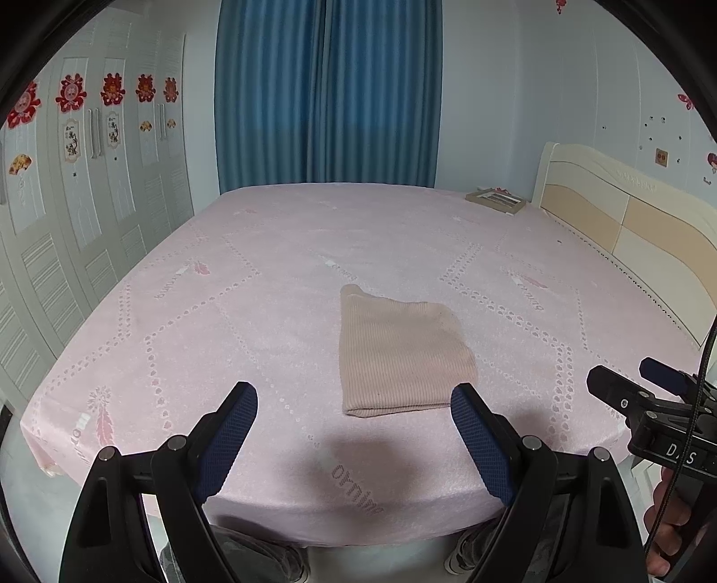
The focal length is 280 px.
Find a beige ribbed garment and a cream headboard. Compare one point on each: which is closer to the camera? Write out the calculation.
Beige ribbed garment: pixel (404, 355), depth ≈ 42.8 cm
Cream headboard: pixel (573, 179), depth ≈ 118.3 cm
Comparison: 42.8 < 118.3
Answer: beige ribbed garment
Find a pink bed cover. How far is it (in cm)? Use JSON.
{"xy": [235, 298], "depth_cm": 60.7}
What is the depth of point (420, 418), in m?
0.367
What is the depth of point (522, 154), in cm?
180.6
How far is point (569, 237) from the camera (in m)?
1.176
